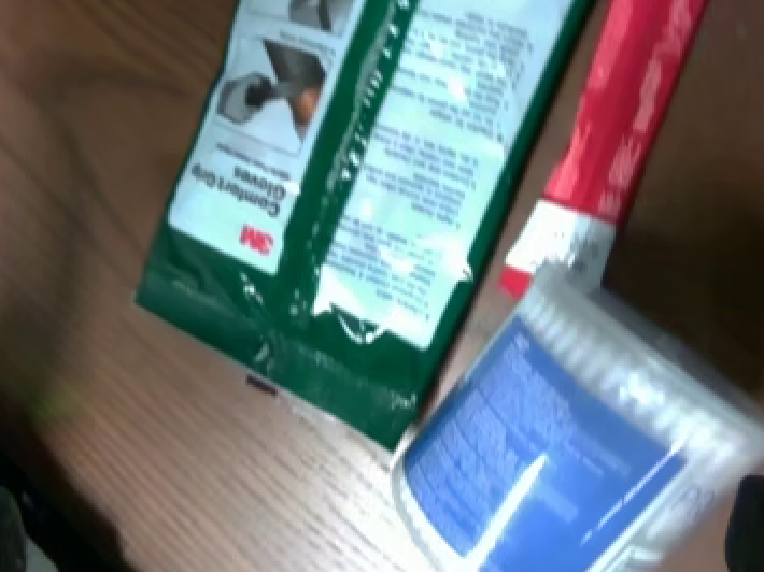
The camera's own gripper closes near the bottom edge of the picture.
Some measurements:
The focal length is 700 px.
Lining my fingers up with the green packet at (x=416, y=3) takes a sideways move of 18 mm to the right.
For the fingertips to be even with the green packet at (x=416, y=3), the arm must advance 198 mm.
